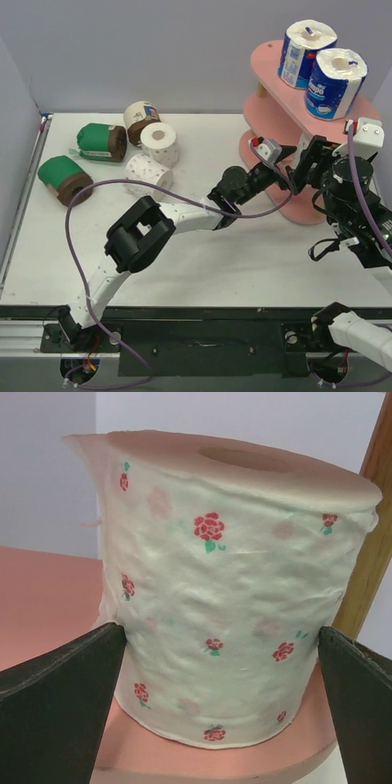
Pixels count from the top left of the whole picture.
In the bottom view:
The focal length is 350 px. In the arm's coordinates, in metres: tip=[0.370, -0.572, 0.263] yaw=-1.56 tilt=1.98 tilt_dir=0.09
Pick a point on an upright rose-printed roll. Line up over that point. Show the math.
Upright rose-printed roll: at (230, 556)
Going straight down, the gripper lands at: (202, 715)
Gap right in the image ~ -0.002 m
Gap up in the image ~ -0.023 m (measured in the arm's xy plane; from this camera angle, the point appears above the landing spot)
Image right, in the arm's axes = (cos(yaw), sin(yaw)) = (cos(-1.56), sin(-1.56)) = (0.011, -1.000)
Image up, in the arm's axes = (-sin(yaw), cos(yaw)) = (1.000, 0.011)
Move = gap right * image right + gap up * image up = -0.002 * (0.011, -1.000) + (-0.023) * (1.000, 0.011) = (-0.023, 0.002) m
Target = tip + move = (0.370, -0.572) + (-0.023, 0.002) = (0.347, -0.570) m
Length of the move = sqrt((-0.023)**2 + 0.002**2) = 0.023 m
Lined up before moving (within 0.02 m)? 0.023 >= 0.02, so no
